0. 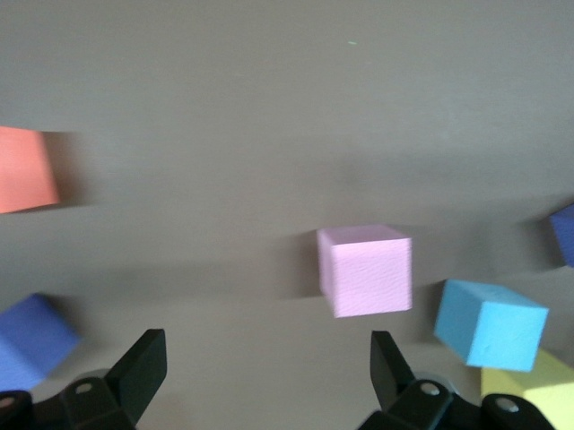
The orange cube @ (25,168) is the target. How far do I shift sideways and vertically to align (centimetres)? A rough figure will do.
19 to the left / 9 up
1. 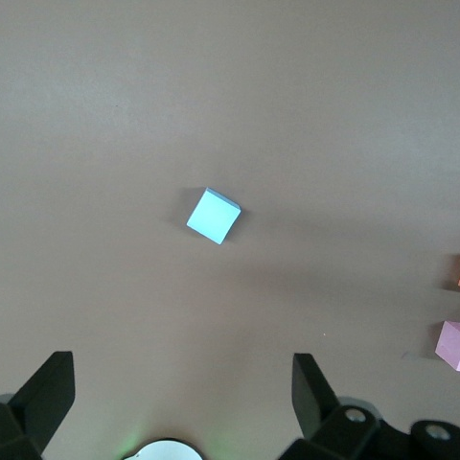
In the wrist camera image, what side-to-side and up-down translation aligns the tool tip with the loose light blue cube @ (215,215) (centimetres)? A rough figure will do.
2 to the right / 6 up
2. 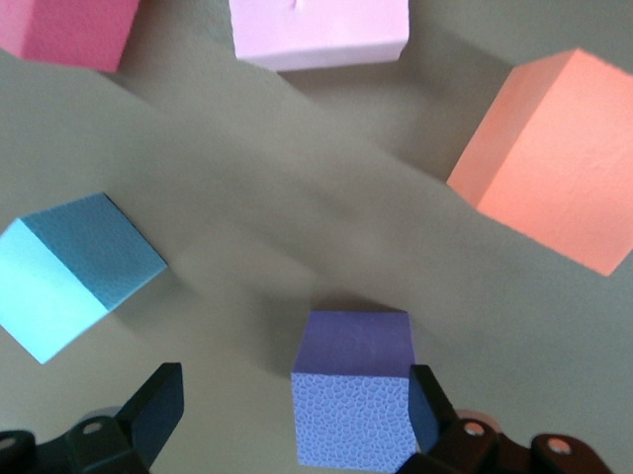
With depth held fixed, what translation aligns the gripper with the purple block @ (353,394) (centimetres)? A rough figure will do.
3 to the right / 1 down
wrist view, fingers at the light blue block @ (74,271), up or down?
up
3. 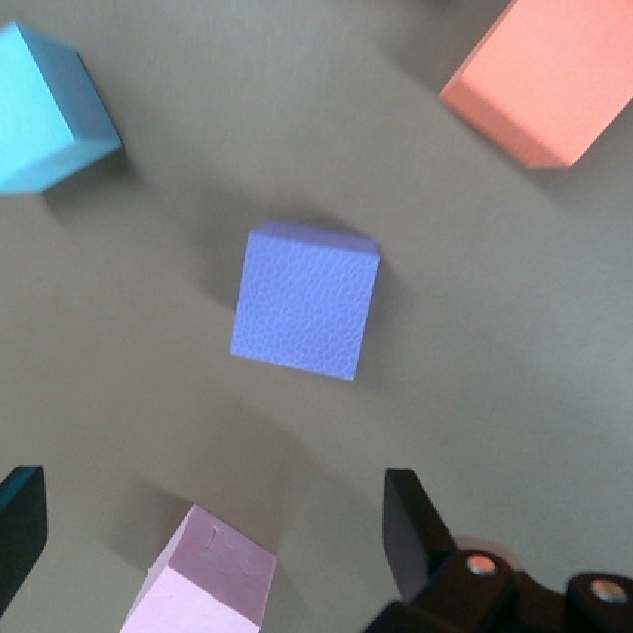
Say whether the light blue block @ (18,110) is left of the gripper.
yes
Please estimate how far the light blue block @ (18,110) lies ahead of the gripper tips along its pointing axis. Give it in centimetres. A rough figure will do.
12
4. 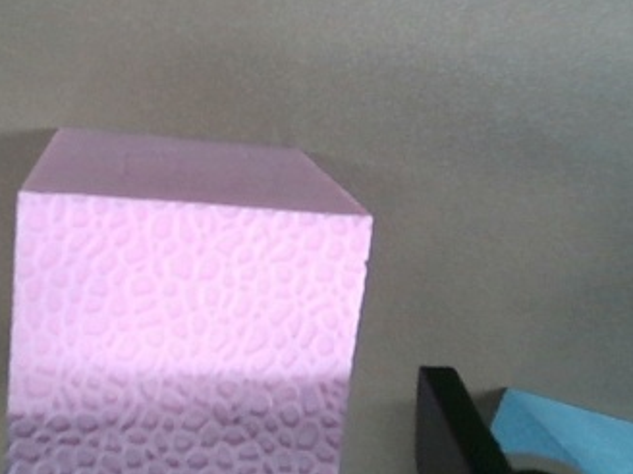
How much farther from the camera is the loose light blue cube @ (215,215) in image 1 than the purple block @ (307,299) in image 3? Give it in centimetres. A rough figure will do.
29
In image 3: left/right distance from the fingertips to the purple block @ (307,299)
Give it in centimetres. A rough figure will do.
4 to the right
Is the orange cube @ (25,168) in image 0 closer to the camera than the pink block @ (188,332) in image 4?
no
